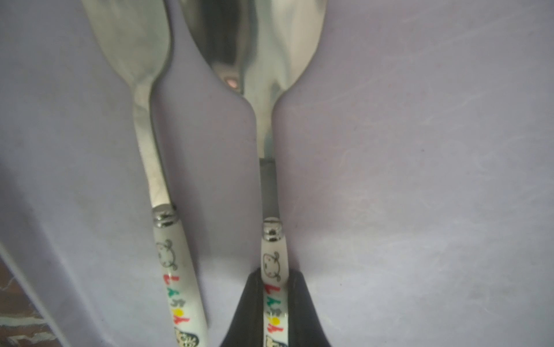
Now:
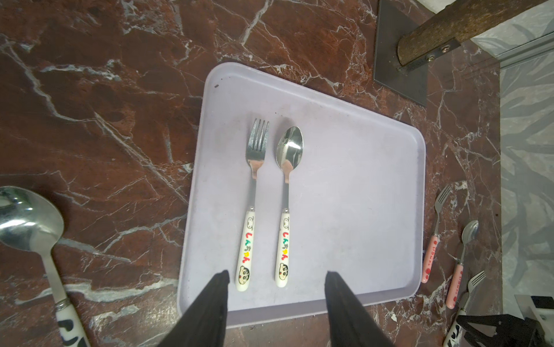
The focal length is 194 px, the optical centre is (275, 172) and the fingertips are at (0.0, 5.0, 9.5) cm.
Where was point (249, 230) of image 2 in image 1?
[166, 270]
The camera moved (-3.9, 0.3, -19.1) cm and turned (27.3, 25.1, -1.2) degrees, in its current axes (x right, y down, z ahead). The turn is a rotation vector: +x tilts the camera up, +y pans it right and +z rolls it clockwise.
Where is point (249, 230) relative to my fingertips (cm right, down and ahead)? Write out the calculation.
Same point in image 1: (166, 270)
Lens distortion: small
Without the rotation = (166, 270) rotated by (-27.3, -25.1, 1.2) degrees = (-221, 634)
Parallax in x = -221 - 249 = -470 px
Pixels from centre = -221 - 275 = -496 px
Depth = (focal length × move right - pixels from centre × move ahead) / parallax = (194 × (-3.9) - (-496) × (-19.1)) / (-470) = (-756.6 - 9473.6) / (-470) = -10230.2 / (-470) = 21.8 cm
Right of the camera ≈ -3.0 cm
Down from the camera ≈ 6.0 cm
Offset = (right, down, depth) - fingertips = (-3.0, 6.0, 21.8) - (0.0, 5.0, 9.5) = (-3.0, 1.0, 12.3) cm
If I closed now, would that point be between the fingertips? no
